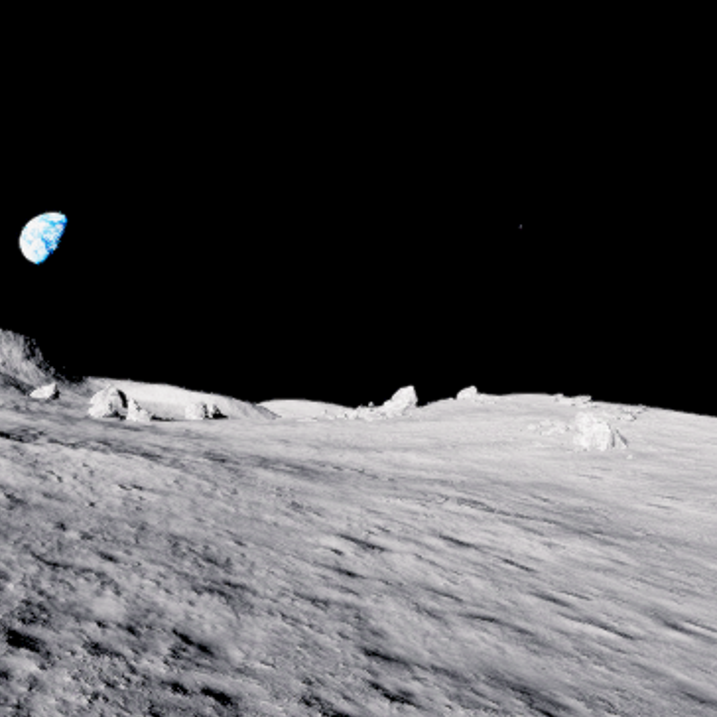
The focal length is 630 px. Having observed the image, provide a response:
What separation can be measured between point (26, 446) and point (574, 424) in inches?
1590

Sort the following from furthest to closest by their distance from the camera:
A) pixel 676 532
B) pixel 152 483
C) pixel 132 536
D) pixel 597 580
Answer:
pixel 676 532, pixel 152 483, pixel 597 580, pixel 132 536

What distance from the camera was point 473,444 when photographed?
48026 mm

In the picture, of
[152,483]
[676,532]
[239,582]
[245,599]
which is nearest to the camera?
[245,599]

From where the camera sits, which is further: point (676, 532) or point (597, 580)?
point (676, 532)

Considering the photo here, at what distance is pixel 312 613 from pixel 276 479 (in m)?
15.6

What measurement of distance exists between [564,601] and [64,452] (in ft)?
63.3

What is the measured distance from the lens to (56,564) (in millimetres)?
10201

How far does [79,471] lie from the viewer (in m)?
20.2

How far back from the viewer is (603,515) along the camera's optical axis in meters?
25.9

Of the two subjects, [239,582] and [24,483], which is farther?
[24,483]

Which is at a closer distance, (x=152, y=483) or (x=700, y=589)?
(x=700, y=589)

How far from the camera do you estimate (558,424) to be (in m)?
52.9

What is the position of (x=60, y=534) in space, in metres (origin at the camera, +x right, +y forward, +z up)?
(-5.71, 12.09, -3.29)

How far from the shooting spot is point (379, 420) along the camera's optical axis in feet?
202

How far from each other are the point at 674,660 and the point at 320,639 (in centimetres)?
569

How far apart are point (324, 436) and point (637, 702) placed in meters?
44.5

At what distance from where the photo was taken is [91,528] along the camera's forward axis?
511 inches

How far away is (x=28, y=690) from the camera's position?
603cm

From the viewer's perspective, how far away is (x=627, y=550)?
65.0ft

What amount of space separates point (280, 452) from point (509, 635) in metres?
30.8

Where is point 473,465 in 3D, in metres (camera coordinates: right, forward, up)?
(6.46, 39.33, -5.99)

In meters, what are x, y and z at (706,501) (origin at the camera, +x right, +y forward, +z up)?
(15.21, 31.29, -6.03)
